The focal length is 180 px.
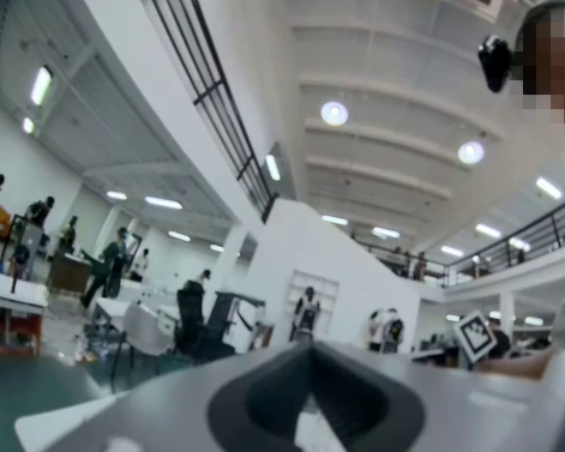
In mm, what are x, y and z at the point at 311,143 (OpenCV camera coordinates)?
(924, -2857, 6007)

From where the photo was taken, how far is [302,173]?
6536mm

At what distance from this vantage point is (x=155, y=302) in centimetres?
409.0

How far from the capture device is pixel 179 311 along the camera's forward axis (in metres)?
1.680

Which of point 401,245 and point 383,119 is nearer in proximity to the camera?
point 383,119

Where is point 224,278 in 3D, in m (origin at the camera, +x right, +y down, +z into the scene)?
(-1.048, 0.922, 3.127)

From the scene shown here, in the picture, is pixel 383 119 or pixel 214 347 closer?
pixel 214 347

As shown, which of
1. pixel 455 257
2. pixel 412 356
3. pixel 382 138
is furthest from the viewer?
pixel 455 257

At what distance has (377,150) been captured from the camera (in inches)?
204.82

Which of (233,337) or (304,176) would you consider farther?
(304,176)

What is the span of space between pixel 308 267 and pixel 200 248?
4223 mm

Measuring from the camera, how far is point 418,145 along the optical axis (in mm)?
4298

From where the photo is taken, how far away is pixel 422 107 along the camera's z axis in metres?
3.516

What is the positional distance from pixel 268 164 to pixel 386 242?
6642 mm

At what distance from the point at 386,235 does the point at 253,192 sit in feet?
23.057

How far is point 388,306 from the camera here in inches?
123.35

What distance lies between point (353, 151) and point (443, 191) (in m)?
3.601

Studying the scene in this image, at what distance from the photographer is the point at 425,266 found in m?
4.893

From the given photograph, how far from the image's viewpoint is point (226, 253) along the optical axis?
3339mm

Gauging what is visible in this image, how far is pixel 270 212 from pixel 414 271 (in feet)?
16.920

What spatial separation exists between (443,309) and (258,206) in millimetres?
7290

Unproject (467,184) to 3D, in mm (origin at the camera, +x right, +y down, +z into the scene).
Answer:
(5852, -1633, 4137)

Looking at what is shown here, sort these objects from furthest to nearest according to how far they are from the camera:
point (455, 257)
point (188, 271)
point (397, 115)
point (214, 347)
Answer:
point (455, 257)
point (188, 271)
point (397, 115)
point (214, 347)
